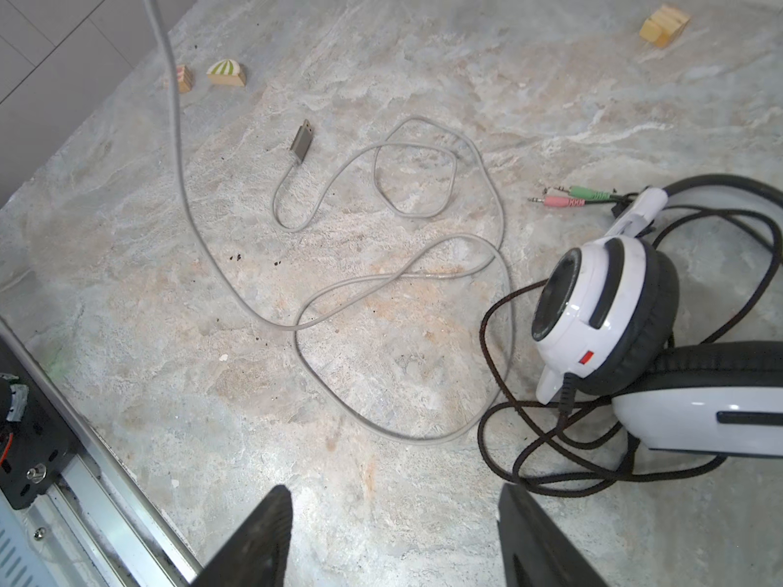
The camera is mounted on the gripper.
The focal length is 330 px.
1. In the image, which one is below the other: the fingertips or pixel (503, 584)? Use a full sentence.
Pixel (503, 584) appears below the fingertips in the image.
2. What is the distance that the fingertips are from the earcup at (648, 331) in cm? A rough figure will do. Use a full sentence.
The gap between the jaw tips and the earcup at (648, 331) is about 17 cm.
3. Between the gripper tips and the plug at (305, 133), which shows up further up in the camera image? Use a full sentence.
The plug at (305, 133) is further up in the camera image.
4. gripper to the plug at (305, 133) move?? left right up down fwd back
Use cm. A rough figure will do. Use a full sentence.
The displacement from the fingertips to the plug at (305, 133) in the end-effector frame is 10 cm left, 9 cm up and 36 cm forward.
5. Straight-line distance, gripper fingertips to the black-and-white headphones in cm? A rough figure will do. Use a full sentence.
Right now, the black-and-white headphones are 19 cm from the gripper tips.
